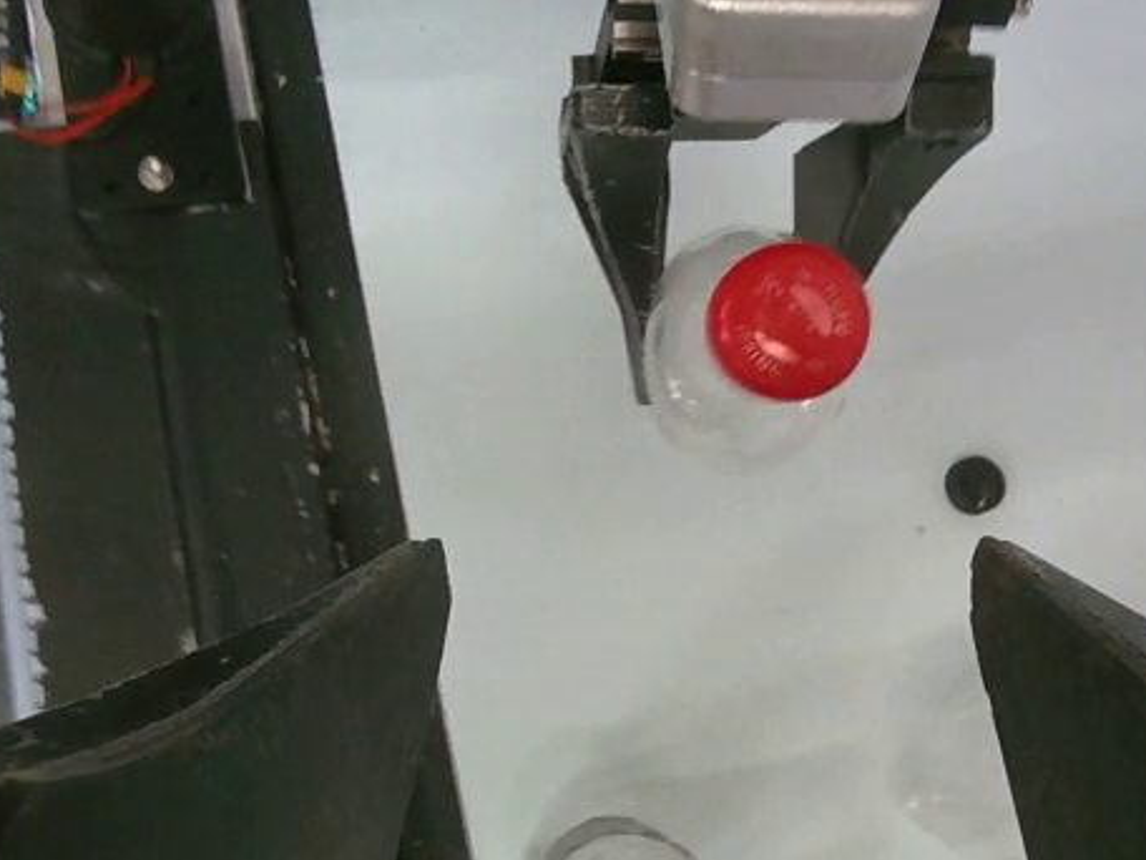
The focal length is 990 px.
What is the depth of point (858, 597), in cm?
49.1
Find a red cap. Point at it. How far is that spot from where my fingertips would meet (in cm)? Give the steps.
Where the fingertips would meet: at (704, 555), depth ≈ 14.9 cm
Red cap: at (787, 318), depth ≈ 18.2 cm
Ahead = object depth - fingertip depth = 18.2 - 14.9 = 3.3 cm
Right of the fingertips ≈ 1.5 cm
Down from the fingertips ≈ -4.0 cm
Distance = √(ahead² + right² + down²) = √(3.3² + 1.5² + (-4.0)²) = 5.4 cm
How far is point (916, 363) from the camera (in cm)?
52.8
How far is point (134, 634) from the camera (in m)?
0.405
